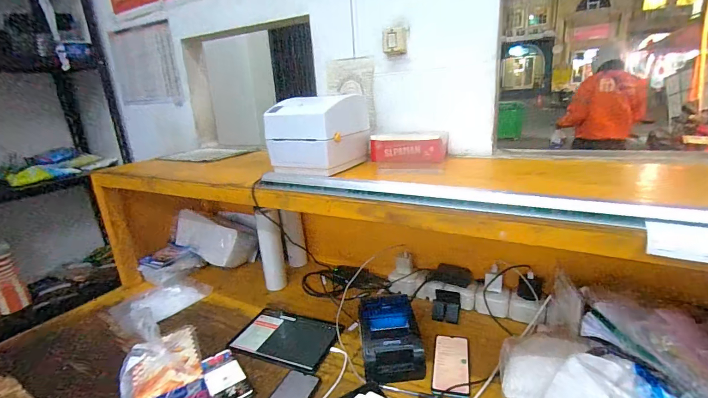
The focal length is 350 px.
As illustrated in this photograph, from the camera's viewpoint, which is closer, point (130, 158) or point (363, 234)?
point (363, 234)

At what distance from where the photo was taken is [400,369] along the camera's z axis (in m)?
0.705

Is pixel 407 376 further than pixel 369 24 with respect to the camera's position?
No

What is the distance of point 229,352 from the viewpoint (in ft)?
2.668

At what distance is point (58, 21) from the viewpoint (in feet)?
4.211

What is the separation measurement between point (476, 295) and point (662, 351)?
405 mm

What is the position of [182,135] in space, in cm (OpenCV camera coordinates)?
(-69.3, -25.7, 140.6)

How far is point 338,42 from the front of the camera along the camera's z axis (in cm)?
95.9

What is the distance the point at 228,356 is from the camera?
802 millimetres

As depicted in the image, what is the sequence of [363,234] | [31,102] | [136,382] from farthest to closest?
[31,102] → [363,234] → [136,382]

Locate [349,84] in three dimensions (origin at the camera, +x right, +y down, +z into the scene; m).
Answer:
(-0.011, -0.321, 0.976)

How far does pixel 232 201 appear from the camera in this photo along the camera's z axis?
2.413 feet

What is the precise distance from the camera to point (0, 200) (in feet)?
4.520

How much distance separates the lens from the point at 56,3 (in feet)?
4.180

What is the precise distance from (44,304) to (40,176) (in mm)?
534

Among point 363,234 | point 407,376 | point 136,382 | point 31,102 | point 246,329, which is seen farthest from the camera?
point 31,102

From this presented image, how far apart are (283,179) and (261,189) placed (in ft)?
0.157

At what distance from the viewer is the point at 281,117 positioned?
0.755 meters

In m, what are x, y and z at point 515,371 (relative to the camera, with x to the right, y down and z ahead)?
(0.269, 0.288, 0.580)

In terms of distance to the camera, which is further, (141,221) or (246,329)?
(141,221)

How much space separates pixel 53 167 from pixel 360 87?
57.61 inches

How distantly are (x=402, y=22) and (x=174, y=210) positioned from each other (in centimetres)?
96.6

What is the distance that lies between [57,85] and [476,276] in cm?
192.7
